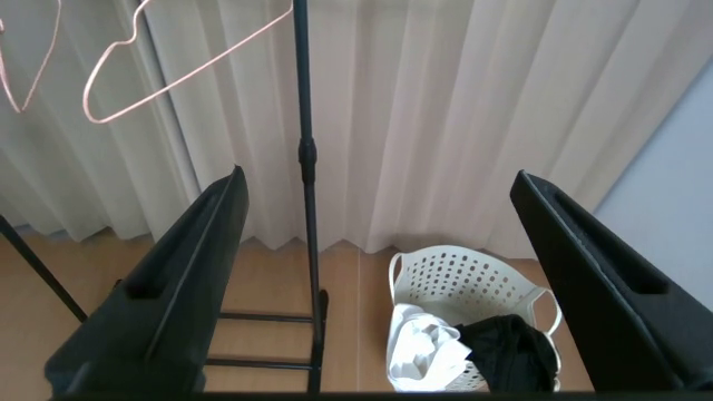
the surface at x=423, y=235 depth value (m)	1.395
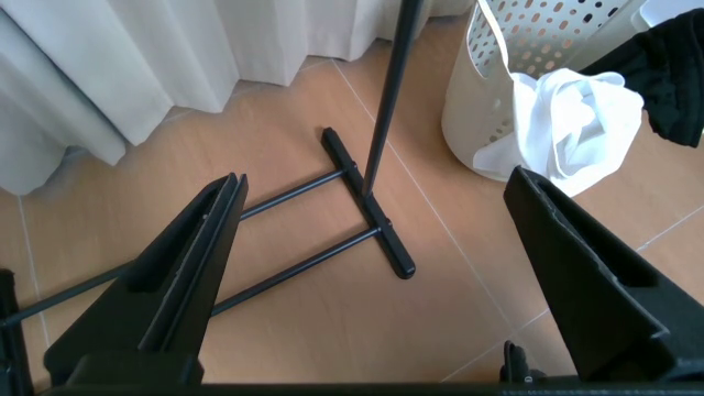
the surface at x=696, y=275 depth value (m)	0.818
